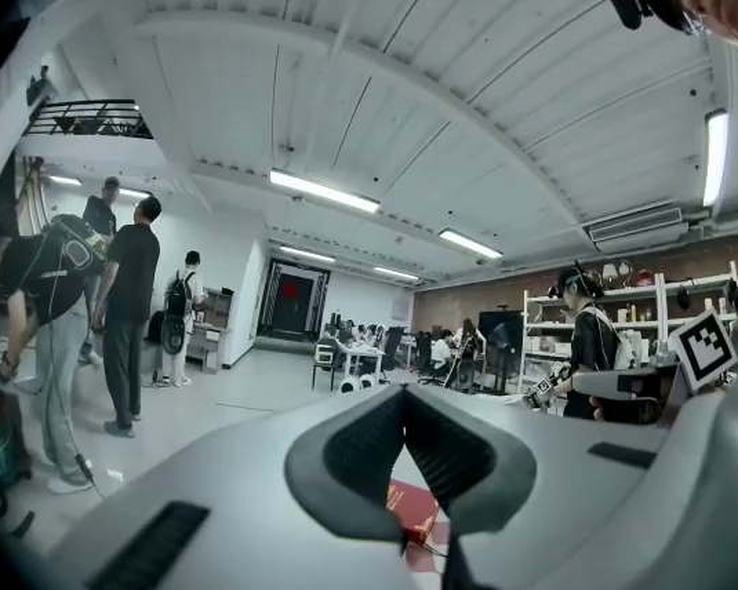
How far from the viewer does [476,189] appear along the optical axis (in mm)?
2067

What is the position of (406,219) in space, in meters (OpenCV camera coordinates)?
(0.578, -1.203, 3.129)

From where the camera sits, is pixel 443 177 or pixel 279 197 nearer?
pixel 443 177

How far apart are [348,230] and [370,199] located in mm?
1874

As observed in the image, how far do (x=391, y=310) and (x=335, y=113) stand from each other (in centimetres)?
429.7

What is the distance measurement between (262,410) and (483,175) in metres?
3.646

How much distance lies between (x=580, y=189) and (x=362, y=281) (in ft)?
14.697

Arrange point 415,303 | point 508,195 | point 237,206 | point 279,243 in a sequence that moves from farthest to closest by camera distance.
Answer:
1. point 415,303
2. point 279,243
3. point 237,206
4. point 508,195

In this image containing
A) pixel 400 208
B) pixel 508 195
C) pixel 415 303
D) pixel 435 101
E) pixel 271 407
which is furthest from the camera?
pixel 415 303

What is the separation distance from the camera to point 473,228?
2942mm

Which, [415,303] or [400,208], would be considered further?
[415,303]

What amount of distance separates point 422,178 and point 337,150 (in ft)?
3.283

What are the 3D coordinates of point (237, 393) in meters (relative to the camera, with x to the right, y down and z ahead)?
(-1.751, 1.300, 2.449)

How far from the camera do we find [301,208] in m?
3.314

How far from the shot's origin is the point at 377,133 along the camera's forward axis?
161.2 centimetres

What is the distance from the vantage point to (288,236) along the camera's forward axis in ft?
14.620

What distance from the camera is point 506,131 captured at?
1.205 m

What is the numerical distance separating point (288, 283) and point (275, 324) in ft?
3.712

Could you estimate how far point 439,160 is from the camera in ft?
5.858

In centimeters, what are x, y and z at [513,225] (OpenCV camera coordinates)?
(218.0, -105.8, 257.7)

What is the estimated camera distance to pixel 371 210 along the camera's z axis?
2.260 m

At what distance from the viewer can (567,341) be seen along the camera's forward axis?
2242 millimetres

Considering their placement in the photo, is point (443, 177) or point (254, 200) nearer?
point (443, 177)
